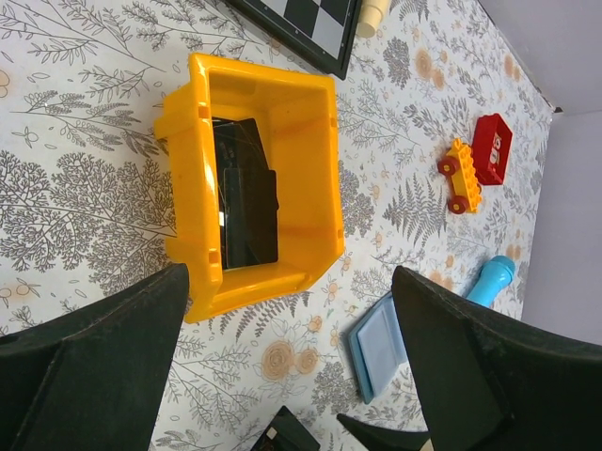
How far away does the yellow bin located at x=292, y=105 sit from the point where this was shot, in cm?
About 31.3 centimeters.
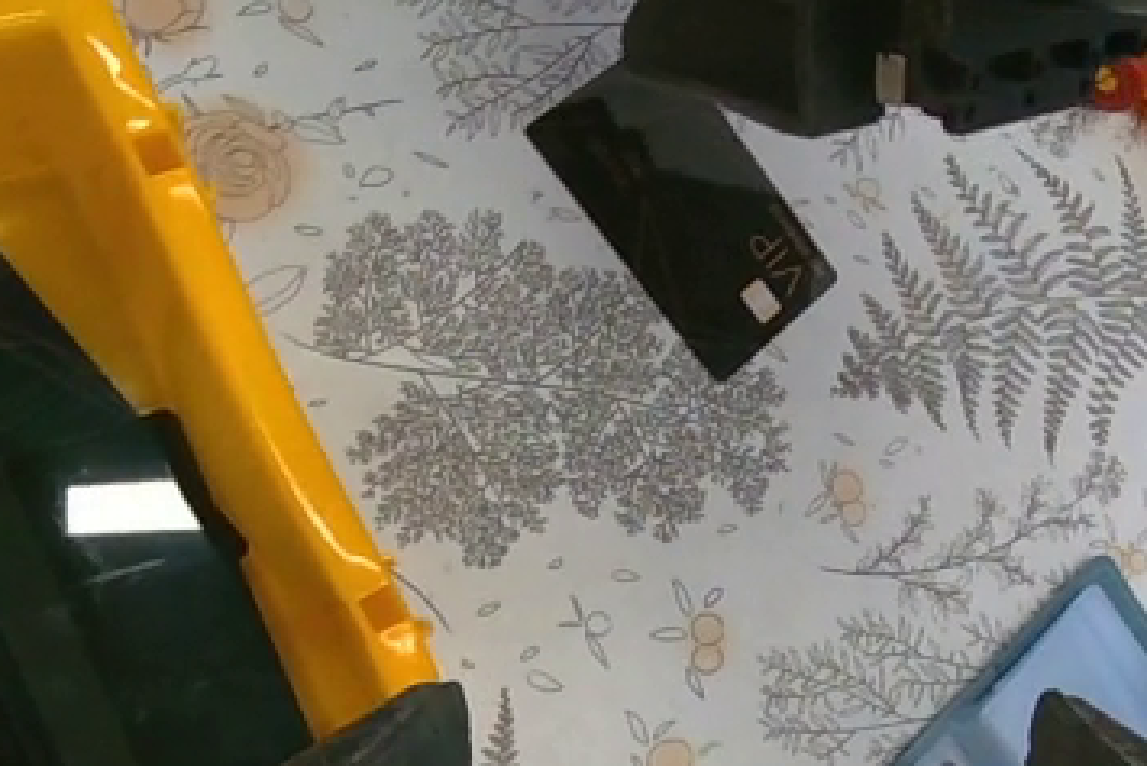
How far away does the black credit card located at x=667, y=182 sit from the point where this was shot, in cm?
About 35.0 centimeters.
